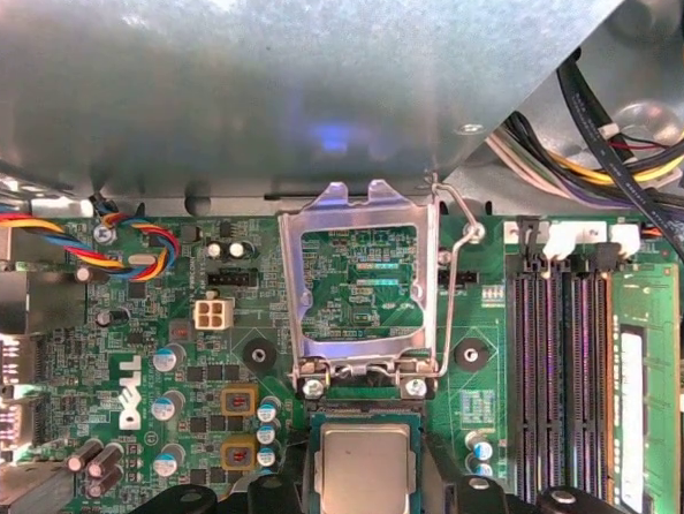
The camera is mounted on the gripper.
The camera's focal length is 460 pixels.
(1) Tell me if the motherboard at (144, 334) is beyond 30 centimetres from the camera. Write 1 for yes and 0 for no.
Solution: 0
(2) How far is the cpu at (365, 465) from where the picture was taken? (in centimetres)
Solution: Roughly 14.9 centimetres from the viewpoint.
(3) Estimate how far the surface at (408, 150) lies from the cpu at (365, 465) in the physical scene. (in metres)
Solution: Estimated: 0.102 metres.
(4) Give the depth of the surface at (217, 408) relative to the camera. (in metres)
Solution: That's 0.161 metres.
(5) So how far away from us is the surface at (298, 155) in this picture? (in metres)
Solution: It's 0.117 metres away.
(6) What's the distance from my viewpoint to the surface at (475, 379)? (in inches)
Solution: The depth is 6.3 inches.
